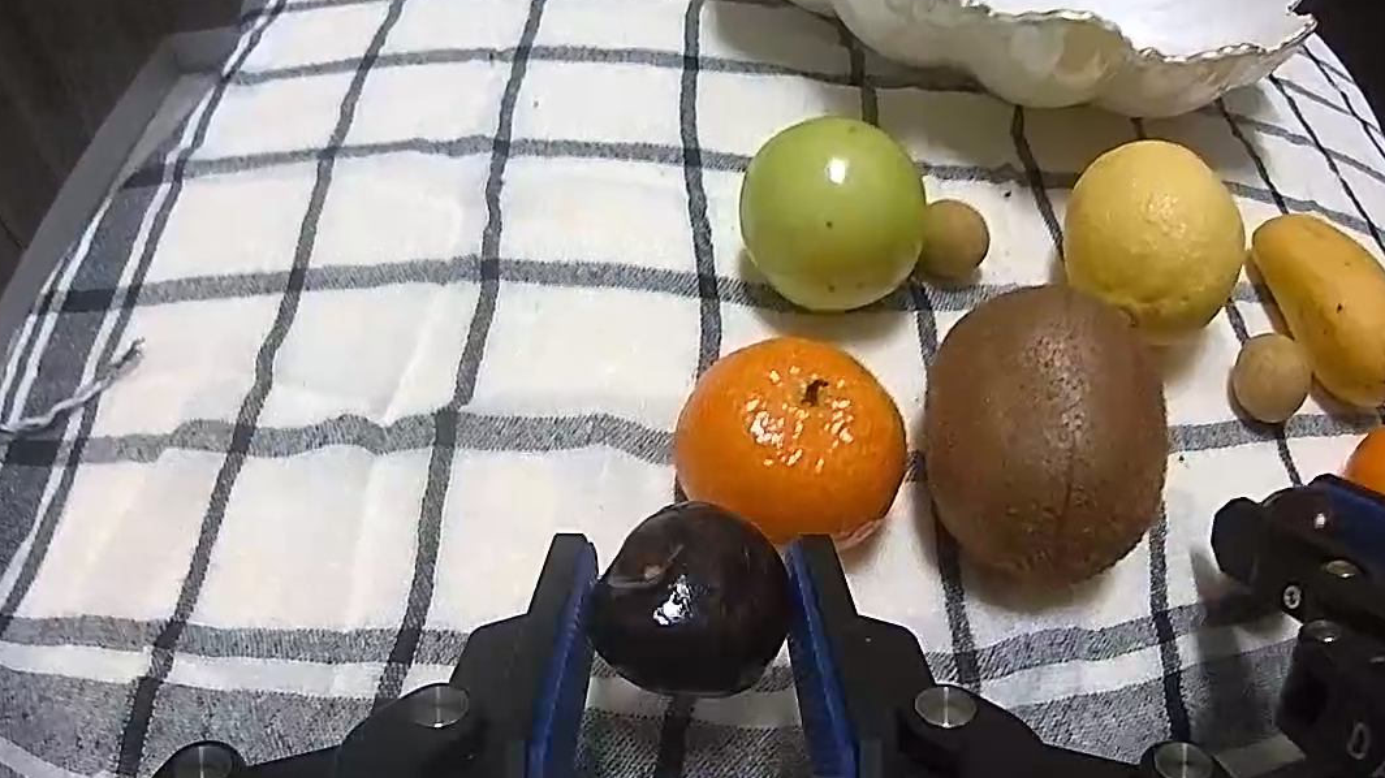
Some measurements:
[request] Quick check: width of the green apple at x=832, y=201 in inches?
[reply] 2
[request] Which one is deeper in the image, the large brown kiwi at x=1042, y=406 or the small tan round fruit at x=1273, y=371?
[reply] small tan round fruit
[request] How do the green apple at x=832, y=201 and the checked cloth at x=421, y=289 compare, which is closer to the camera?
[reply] green apple
